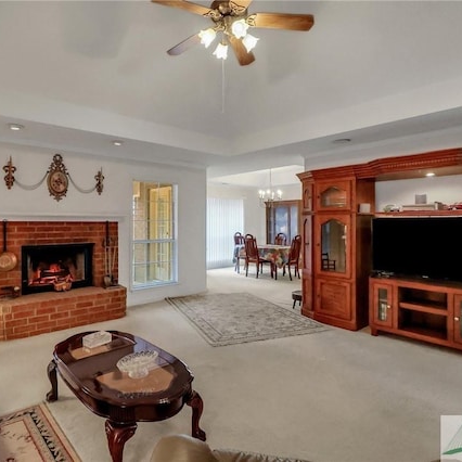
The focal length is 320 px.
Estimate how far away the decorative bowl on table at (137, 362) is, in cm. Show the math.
Edge pixels: (116, 366), (158, 355)
Physical size ≈ 27.5 cm
Size in pixels = √((158 - 116)² + (366 - 355)²) = 43 px
Distance = focal length · physical size / size in pixels = 320 · 27.5 / 43 = 204.7 cm
